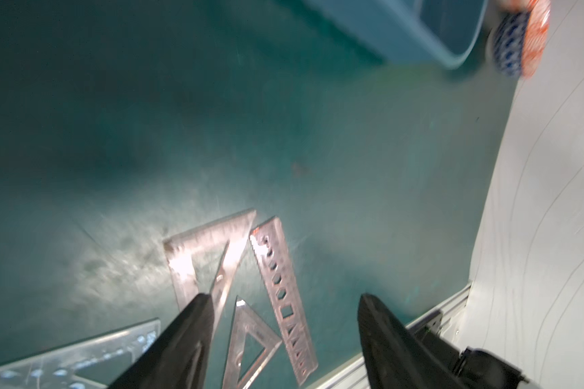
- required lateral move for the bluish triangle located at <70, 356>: Left.
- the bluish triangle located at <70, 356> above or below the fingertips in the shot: Below.
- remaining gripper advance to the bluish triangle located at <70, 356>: 14 mm.
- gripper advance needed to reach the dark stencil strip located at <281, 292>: 90 mm.
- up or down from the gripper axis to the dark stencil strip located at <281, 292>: Down.
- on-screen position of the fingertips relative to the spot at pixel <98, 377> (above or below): Above.
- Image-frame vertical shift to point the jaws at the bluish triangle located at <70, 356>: Down.
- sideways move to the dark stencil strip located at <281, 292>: 5 mm to the left.
